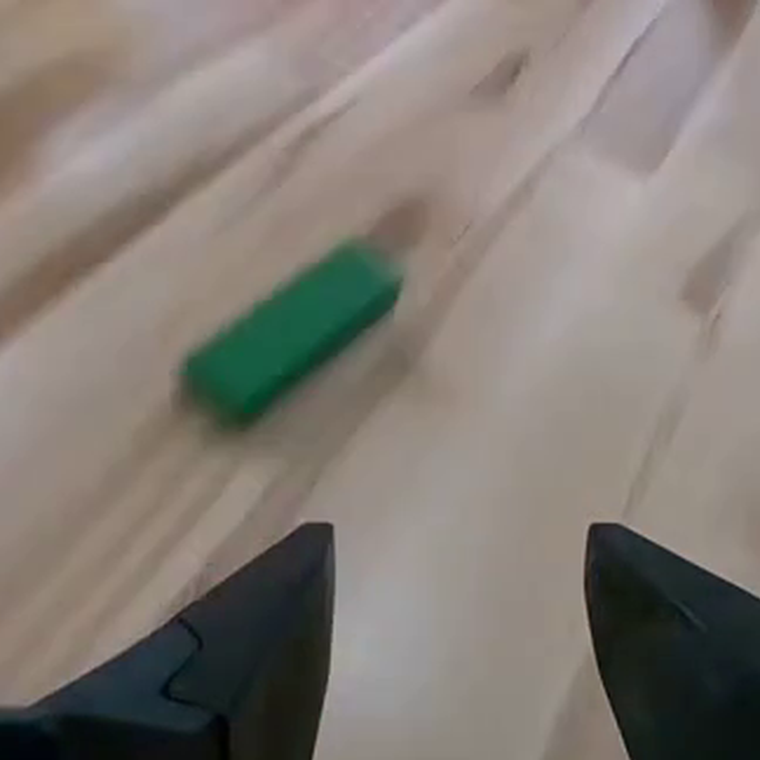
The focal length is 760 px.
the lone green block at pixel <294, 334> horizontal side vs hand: left
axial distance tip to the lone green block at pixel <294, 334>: 12.3 cm
